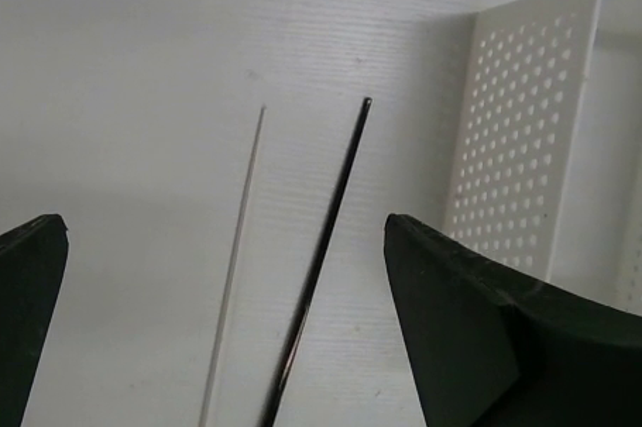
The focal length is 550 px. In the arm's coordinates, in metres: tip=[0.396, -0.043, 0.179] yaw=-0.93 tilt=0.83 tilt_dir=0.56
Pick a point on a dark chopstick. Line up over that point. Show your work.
Dark chopstick: at (292, 338)
Where the gripper would land: (206, 176)
Error right in the image ≈ 0.051 m
Error up in the image ≈ -0.098 m
Image right, in the arm's axes = (cos(yaw), sin(yaw)) = (cos(-0.93), sin(-0.93)) = (0.598, -0.802)
Image up, in the arm's axes = (-sin(yaw), cos(yaw)) = (0.802, 0.598)
Move = error right · image right + error up · image up = 0.051 · (0.598, -0.802) + (-0.098) · (0.802, 0.598) = (-0.048, -0.100) m
Goal = tip + move = (0.396, -0.043) + (-0.048, -0.100) = (0.348, -0.143) m
Distance to move = √((-0.048)² + (-0.100)²) = 0.111 m
Lined up before the move (within 0.02 m)? 0.111 ≥ 0.02, so no
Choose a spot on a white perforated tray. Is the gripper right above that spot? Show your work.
White perforated tray: at (610, 61)
Where the gripper would land: (206, 176)
Error right in the image ≈ 0.240 m
Error up in the image ≈ 0.066 m
Image right, in the arm's axes = (cos(yaw), sin(yaw)) = (cos(-0.93), sin(-0.93)) = (0.598, -0.802)
Image up, in the arm's axes = (-sin(yaw), cos(yaw)) = (0.802, 0.598)
Move = error right · image right + error up · image up = 0.240 · (0.598, -0.802) + 0.066 · (0.802, 0.598) = (0.196, -0.153) m
Goal = tip + move = (0.396, -0.043) + (0.196, -0.153) = (0.592, -0.196) m
Distance to move = √(0.196² + (-0.153)²) = 0.249 m
Lined up (within 0.02 m)? 0.249 ≥ 0.02, so no
